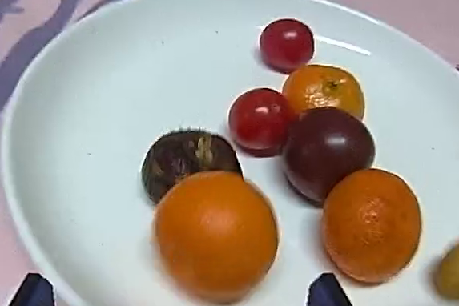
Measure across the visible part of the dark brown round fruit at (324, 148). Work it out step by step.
Actual span ≈ 4.0 cm
Opposite edges: (287, 177), (361, 121)
Apparent span = √((361 - 287)² + (177 - 121)²) = 93 px
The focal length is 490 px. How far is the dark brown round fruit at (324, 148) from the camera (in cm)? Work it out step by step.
Distance from the camera = focal length · actual span / apparent span = 490 · 4.0 / 93 = 21.1 cm
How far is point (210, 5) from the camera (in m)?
0.30
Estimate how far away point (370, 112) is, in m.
0.27
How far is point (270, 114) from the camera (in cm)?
22.1
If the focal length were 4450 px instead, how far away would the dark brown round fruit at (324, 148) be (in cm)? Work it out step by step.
Distance from the camera = focal length · actual span / apparent span = 4450 · 4.0 / 93 = 191.4 cm
